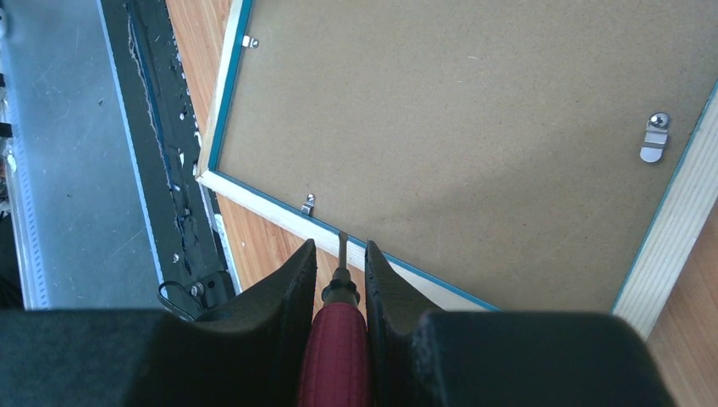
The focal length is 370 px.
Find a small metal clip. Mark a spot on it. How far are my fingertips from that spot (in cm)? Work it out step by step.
Where the fingertips would meet: pixel (341, 249), depth ~ 14.9 cm
Small metal clip: pixel (656, 126), depth ~ 16.5 cm
Forward = object depth - fingertip depth = 16.5 - 14.9 = 1.6 cm
Right of the fingertips ~ 14.4 cm
Down from the fingertips ~ -5.4 cm
Total distance = sqrt(forward**2 + right**2 + down**2) = sqrt(1.6**2 + 14.4**2 + (-5.4)**2) = 15.5 cm
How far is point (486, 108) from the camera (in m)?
0.208
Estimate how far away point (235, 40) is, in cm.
30.9
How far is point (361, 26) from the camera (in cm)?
25.5
